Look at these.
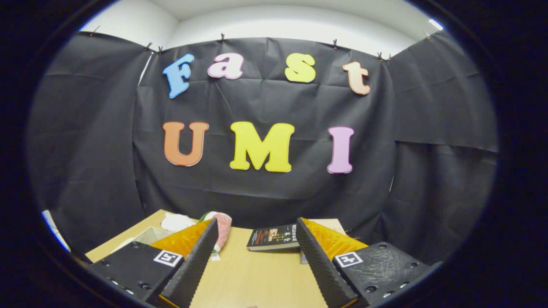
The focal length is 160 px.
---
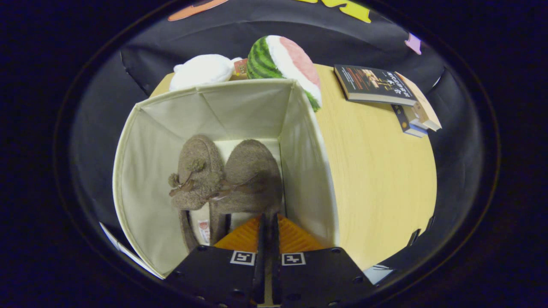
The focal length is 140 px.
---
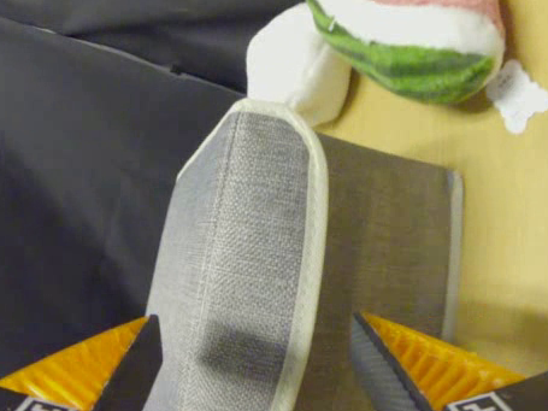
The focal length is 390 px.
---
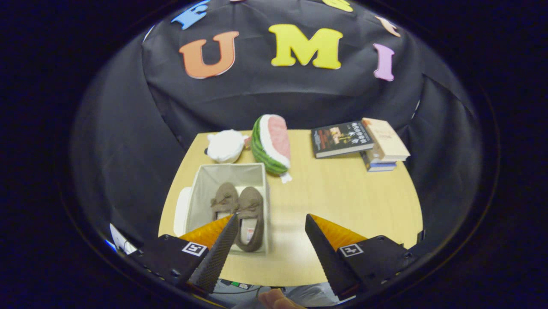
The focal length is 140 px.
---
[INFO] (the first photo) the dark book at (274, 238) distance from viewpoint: 24.6in
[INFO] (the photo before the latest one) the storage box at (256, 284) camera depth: 6.3in
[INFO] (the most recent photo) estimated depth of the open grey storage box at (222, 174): 15.5in
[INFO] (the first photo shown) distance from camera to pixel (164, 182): 34.4in
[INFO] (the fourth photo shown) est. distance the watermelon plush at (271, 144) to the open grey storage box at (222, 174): 7.6in
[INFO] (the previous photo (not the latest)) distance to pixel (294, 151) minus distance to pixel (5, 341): -27.4in
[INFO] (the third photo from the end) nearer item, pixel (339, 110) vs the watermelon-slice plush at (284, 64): The watermelon-slice plush at (284, 64)
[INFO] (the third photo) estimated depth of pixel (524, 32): 8.9in
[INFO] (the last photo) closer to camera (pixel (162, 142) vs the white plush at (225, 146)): The white plush at (225, 146)
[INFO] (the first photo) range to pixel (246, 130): 35.0in
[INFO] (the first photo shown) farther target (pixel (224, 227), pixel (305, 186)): Pixel (305, 186)
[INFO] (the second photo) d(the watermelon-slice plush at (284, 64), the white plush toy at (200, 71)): 6.8in
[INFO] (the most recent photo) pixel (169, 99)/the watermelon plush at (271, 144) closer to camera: The watermelon plush at (271, 144)
